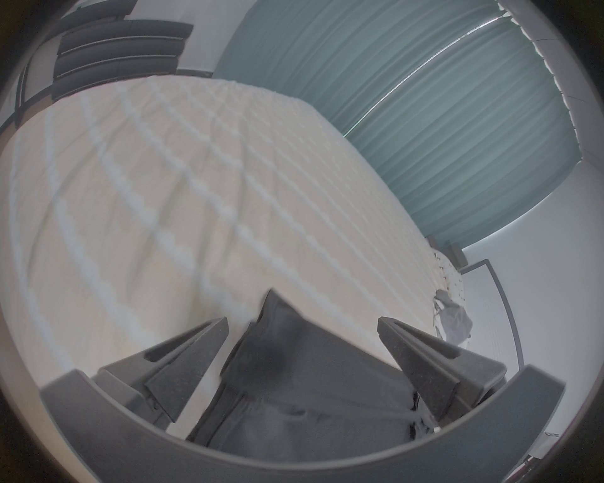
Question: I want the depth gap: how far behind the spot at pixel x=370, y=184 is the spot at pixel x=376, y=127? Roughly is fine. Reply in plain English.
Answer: It's 353 mm deeper.

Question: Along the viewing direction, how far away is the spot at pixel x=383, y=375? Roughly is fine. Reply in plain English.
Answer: 211 mm, roughly.

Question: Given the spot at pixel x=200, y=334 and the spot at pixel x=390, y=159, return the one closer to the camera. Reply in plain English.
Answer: The spot at pixel x=200, y=334 sits closer.

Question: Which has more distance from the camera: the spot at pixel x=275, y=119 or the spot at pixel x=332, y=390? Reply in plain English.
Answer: The spot at pixel x=275, y=119 is the more distant one.

